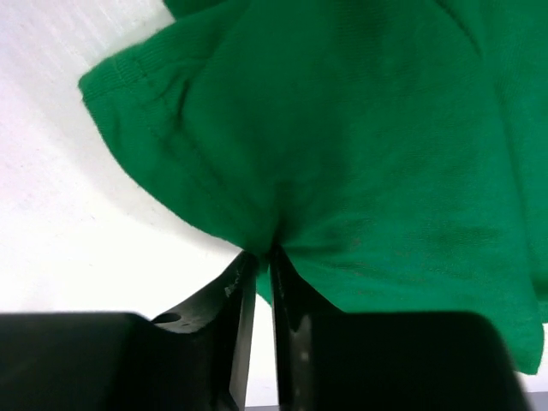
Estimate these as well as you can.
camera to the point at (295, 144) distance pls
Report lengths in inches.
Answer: Approximately 3.8in.
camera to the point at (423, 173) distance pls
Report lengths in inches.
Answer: Approximately 4.1in.
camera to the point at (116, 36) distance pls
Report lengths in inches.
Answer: Approximately 2.8in.
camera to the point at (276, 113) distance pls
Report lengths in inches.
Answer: Approximately 3.5in.
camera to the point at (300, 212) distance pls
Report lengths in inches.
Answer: Approximately 4.8in.
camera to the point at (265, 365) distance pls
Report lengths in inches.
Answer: Approximately 10.2in.
